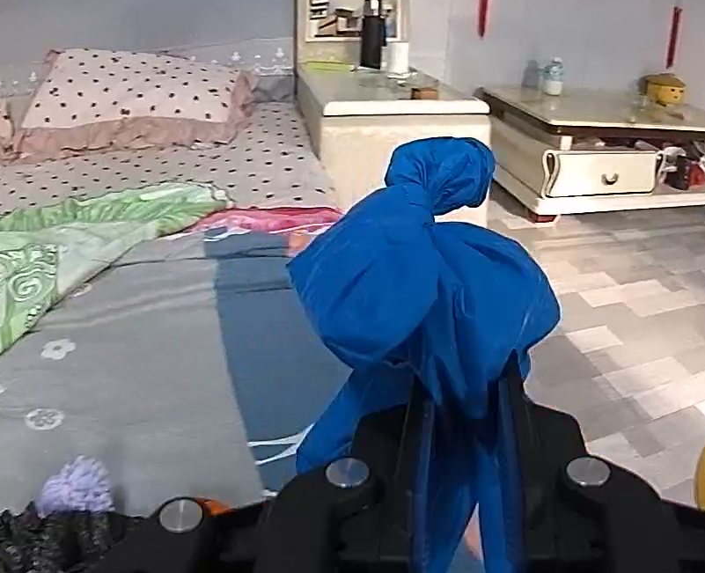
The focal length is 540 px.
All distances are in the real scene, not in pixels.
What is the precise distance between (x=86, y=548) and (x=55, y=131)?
4.876ft

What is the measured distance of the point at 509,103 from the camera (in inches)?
87.57

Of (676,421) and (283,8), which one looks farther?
(283,8)

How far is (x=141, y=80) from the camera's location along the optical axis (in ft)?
5.209

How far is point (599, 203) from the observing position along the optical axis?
2103 millimetres

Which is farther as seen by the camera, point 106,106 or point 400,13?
point 400,13

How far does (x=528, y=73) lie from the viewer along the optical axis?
2480mm

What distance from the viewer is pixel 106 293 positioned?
0.726 metres

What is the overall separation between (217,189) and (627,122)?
5.753 ft

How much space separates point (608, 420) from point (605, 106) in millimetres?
1703

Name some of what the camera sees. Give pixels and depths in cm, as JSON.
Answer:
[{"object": "black scrap", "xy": [52, 544], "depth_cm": 33.9}, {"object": "bed", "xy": [24, 379], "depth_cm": 56.5}, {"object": "knotted blue plastic bag", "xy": [422, 275], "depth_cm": 10.8}]

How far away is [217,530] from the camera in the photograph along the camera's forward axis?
0.262ft

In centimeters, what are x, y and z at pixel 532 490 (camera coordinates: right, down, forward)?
(2.7, 3.3, 7.9)

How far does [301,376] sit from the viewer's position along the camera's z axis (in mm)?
563

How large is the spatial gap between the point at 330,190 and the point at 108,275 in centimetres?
57.0

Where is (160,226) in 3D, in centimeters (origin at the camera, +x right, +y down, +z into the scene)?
(-33.6, -9.5, 89.5)

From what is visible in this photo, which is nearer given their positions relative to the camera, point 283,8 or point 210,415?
point 210,415

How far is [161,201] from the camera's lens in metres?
1.145
